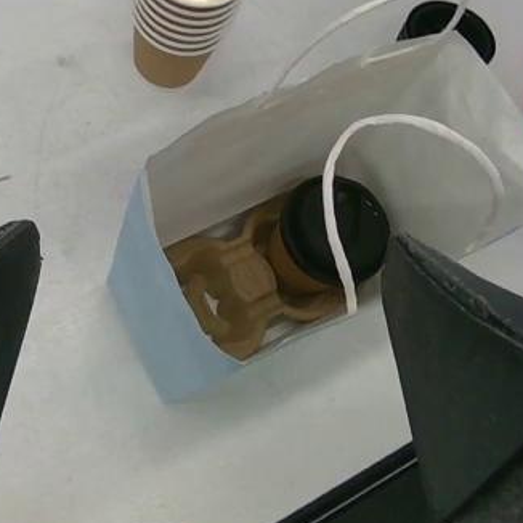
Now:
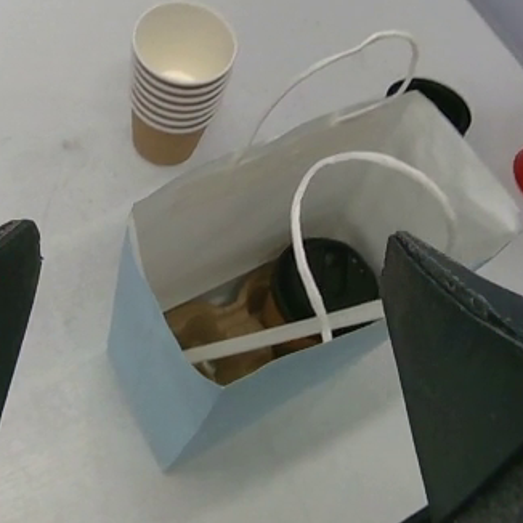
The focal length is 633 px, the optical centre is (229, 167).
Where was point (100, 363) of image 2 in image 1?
[100, 294]
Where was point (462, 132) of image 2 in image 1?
[488, 64]
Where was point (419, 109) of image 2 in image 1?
[455, 51]
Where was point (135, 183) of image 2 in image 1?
[136, 105]
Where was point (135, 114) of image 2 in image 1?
[138, 33]
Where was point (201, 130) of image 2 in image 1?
[209, 53]
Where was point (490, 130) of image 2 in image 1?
[508, 56]
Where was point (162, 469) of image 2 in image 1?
[163, 400]
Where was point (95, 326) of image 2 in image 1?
[94, 256]
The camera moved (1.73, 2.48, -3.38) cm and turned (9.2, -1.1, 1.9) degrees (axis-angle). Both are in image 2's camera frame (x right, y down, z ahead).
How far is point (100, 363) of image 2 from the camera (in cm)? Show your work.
In image 1: (100, 294)
Lens distortion: small
With the camera's turn undone = (100, 294) rotated by (-9.2, 1.1, -1.9) degrees = (113, 408)
Disparity in y = 408 - 363 = 45 px
Pixels from centre = 408 - 167 = 241 px
Depth = (focal length * move down - pixels from centre * move ahead) / disparity = (633 * 2.48 - 241 * (-3.38)) / 45 = (1569.84 - (-814.58)) / 45 = 2384.42 / 45 = 53.0 cm
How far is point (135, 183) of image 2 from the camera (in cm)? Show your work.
In image 1: (136, 105)
Lens distortion: small
With the camera's turn undone = (136, 105) rotated by (-9.2, 1.1, -1.9) degrees = (148, 210)
Disparity in y = 210 - 183 = 27 px
Pixels from centre = 210 - 167 = 43 px
Depth = (focal length * move down - pixels from centre * move ahead) / disparity = (633 * 2.48 - 43 * (-3.38)) / 27 = (1569.84 - (-145.34)) / 27 = 1715.18 / 27 = 63.5 cm
